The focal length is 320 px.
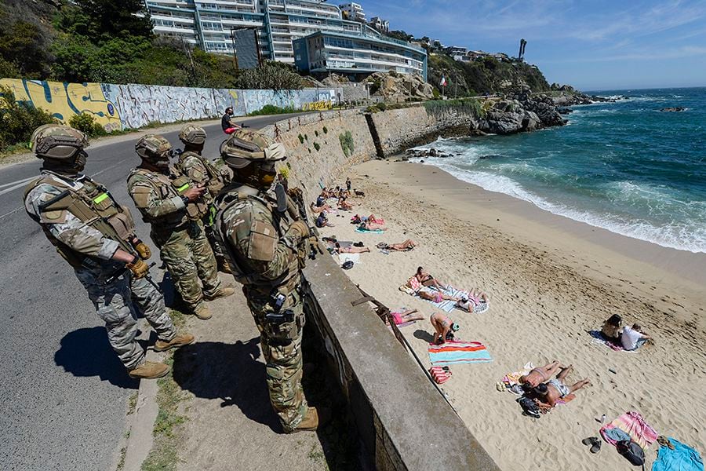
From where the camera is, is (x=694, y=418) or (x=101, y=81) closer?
(x=694, y=418)

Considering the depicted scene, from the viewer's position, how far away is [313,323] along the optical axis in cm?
370

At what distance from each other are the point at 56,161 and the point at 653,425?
29.6 ft

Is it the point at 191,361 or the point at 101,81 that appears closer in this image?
the point at 191,361

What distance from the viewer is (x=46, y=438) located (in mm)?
2725

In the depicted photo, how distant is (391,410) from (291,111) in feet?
129

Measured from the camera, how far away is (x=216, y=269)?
4.88m

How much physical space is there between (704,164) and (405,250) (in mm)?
28764

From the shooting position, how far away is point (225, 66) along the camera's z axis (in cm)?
5041

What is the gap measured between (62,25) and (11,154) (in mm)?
36737

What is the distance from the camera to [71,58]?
26.5 metres

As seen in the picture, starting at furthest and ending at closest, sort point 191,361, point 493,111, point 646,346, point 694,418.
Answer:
1. point 493,111
2. point 646,346
3. point 694,418
4. point 191,361

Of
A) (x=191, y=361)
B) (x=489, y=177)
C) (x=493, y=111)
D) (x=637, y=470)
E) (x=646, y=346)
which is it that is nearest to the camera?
(x=191, y=361)

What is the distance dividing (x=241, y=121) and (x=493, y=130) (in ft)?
113

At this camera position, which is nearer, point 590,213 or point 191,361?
point 191,361

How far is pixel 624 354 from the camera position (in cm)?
688

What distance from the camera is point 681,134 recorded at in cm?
3912

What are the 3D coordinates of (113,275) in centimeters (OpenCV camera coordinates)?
(-238, 39, 316)

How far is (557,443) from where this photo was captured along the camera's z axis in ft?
16.5

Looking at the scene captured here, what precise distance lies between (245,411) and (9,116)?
796 inches

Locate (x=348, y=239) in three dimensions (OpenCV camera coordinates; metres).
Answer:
(-0.16, 0.13, 11.99)

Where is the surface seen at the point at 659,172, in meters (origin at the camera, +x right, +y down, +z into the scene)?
(21.78, -4.49, 22.67)

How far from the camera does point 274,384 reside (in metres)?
2.69
